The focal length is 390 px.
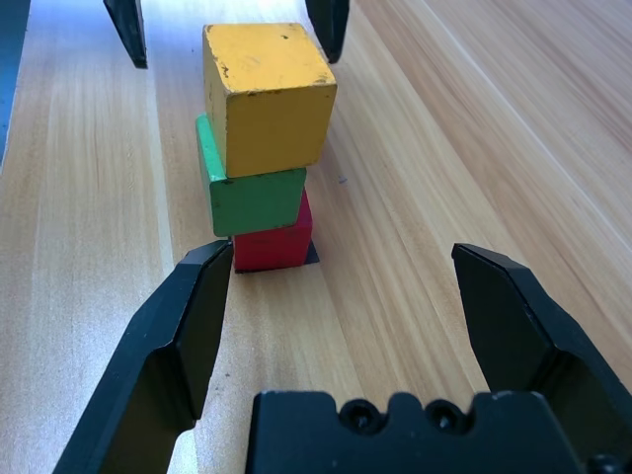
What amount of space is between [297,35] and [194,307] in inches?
4.27

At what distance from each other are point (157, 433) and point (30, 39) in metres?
0.354

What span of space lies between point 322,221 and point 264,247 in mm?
56

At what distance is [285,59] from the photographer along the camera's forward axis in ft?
0.438

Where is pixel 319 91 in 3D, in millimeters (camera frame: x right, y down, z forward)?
(3, -48, 130)

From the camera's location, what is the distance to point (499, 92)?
0.365m

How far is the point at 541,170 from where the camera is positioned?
1.011 feet

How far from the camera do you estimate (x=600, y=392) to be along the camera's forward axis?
0.233ft

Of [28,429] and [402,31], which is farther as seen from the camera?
[402,31]

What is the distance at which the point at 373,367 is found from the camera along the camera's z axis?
196 mm

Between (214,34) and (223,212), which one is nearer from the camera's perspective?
(214,34)

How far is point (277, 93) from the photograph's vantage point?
125 millimetres

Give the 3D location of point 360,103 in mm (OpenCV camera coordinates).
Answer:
(41, -111, 323)

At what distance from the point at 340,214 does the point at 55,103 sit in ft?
0.699

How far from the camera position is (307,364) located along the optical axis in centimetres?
19.2

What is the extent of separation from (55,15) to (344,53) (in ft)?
0.826

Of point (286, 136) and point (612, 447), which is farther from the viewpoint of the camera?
point (286, 136)

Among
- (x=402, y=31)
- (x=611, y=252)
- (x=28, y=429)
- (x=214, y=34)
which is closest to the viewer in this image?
(x=214, y=34)

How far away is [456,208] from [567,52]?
308 mm

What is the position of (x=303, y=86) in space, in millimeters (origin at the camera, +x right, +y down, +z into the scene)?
(-3, -49, 127)

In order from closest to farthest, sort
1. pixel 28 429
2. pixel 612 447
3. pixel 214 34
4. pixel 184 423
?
1. pixel 612 447
2. pixel 184 423
3. pixel 214 34
4. pixel 28 429

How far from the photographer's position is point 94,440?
0.061 meters

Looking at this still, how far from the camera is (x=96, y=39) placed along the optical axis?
12.53 inches
